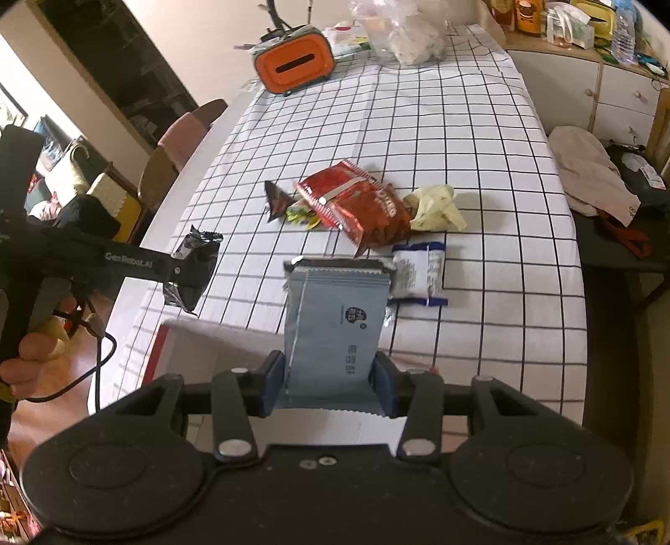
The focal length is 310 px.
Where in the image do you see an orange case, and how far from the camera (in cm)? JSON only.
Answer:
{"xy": [296, 66], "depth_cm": 62.2}

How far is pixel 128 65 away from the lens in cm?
208.4

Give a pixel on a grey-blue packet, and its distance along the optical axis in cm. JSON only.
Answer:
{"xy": [336, 318], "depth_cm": 11.6}

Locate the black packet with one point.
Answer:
(190,295)

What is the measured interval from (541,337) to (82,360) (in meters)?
2.383

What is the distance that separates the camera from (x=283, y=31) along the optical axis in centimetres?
60.6

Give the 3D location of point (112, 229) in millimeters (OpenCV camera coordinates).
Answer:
(-1386, -357, 1625)

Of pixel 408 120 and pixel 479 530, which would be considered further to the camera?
pixel 408 120

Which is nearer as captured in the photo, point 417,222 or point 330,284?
point 330,284

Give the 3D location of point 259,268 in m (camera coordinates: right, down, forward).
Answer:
(-0.100, -0.024, 0.439)

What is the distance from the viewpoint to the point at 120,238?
170.4cm

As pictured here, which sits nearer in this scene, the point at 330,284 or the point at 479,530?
the point at 479,530

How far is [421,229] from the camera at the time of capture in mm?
377

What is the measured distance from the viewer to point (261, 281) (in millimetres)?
427

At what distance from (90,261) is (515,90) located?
27.48 inches

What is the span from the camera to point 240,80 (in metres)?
1.073

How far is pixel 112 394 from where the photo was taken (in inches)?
16.99

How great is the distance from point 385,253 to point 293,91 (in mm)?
585

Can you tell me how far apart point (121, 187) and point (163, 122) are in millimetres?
1720

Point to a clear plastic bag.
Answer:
(408, 38)

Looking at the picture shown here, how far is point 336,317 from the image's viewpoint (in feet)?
0.382
